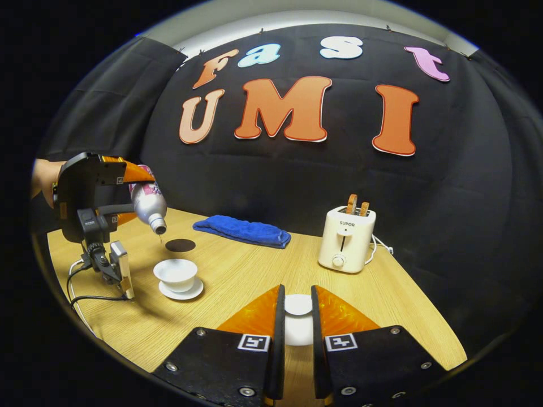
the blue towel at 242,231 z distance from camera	63.3 cm
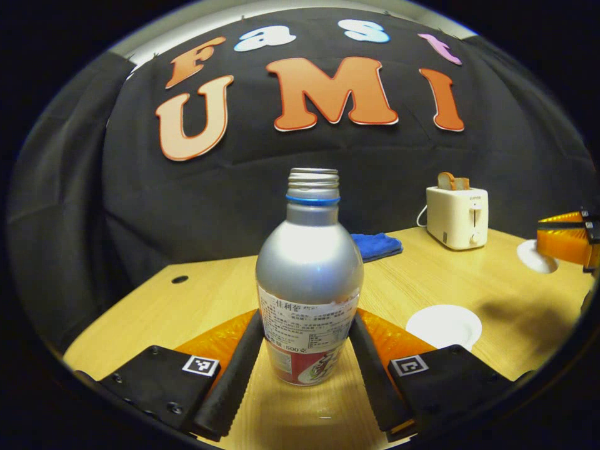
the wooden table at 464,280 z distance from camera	24.6 cm
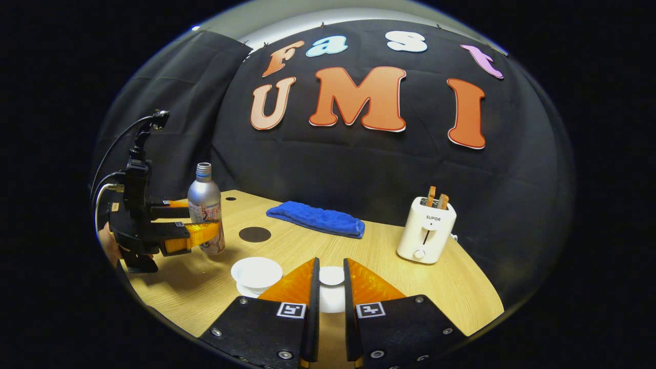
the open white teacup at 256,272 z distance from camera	22.5 cm
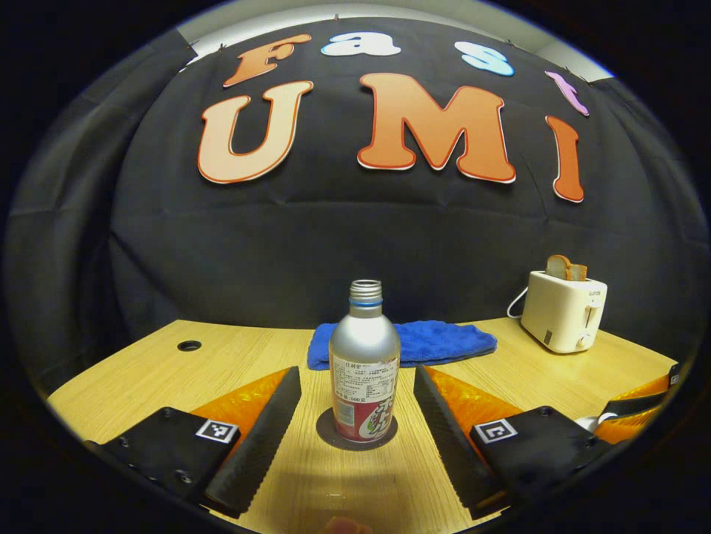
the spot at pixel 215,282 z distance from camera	47.8 cm
